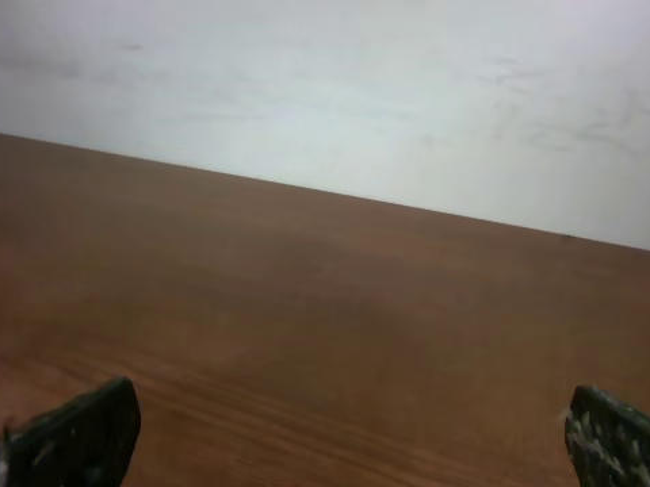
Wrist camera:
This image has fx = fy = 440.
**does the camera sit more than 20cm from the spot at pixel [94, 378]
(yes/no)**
Yes

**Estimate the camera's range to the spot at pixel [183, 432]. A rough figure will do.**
About 29cm

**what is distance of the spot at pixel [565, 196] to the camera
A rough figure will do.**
About 55cm

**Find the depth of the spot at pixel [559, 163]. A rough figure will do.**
About 54cm

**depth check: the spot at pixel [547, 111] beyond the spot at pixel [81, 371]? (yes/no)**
Yes

